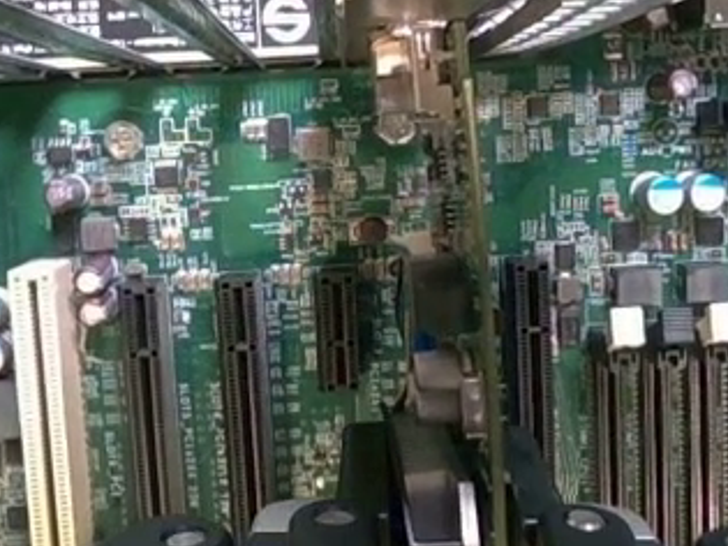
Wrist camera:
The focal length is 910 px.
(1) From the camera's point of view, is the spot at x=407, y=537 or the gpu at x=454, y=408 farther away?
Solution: gpu at x=454, y=408
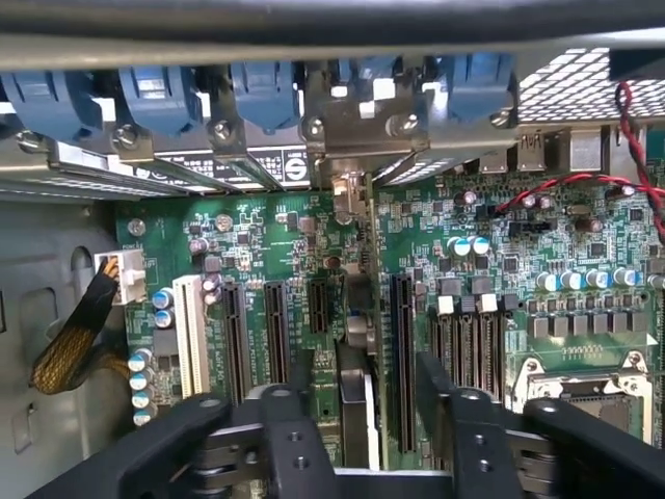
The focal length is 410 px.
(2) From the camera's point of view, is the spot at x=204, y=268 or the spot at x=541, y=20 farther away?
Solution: spot at x=204, y=268
